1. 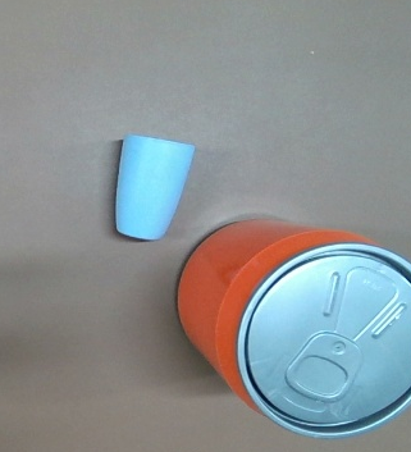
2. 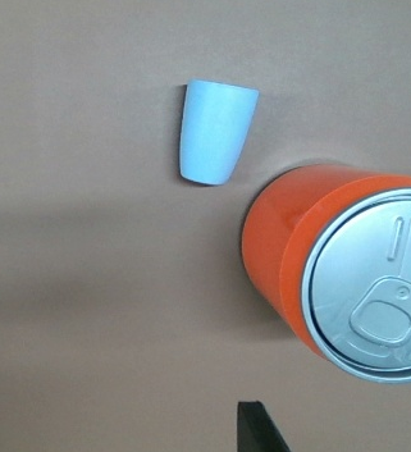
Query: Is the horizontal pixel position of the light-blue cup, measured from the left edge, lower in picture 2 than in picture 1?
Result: no
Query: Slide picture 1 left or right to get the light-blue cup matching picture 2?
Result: right
